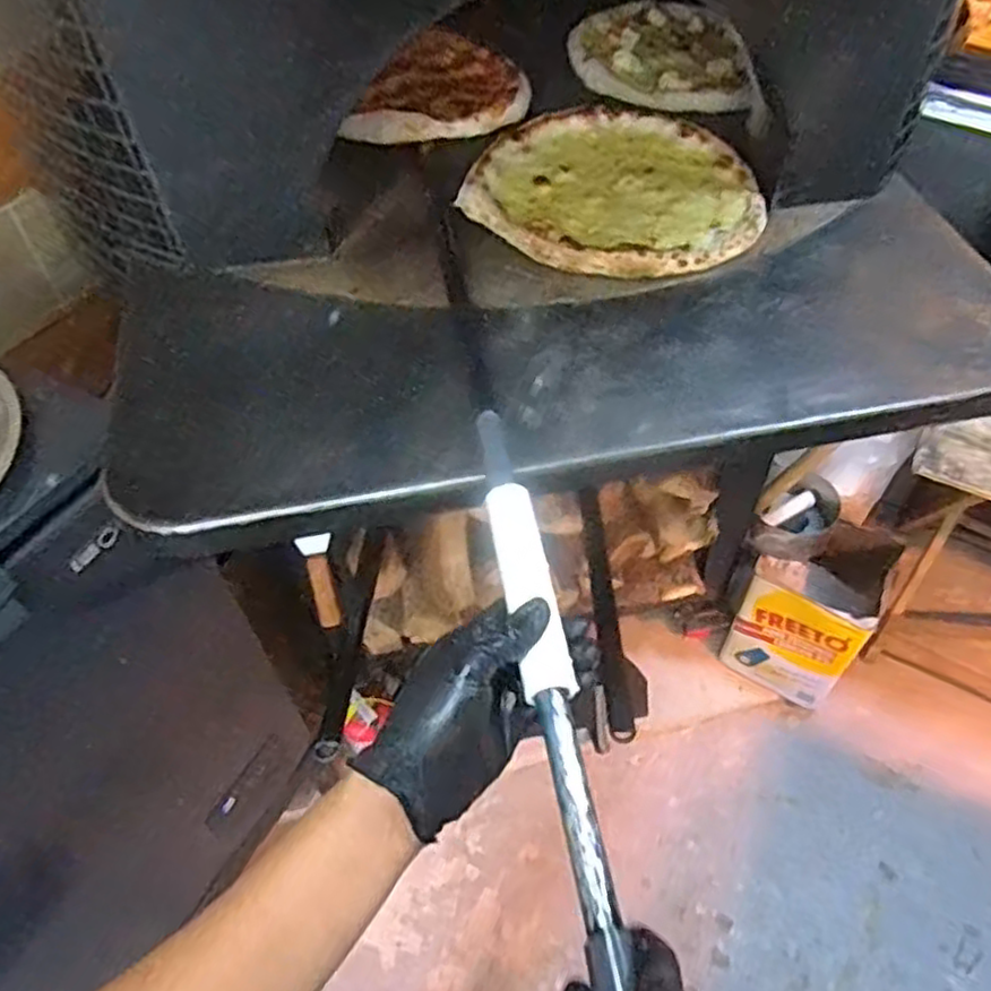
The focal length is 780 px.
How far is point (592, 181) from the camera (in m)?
0.81
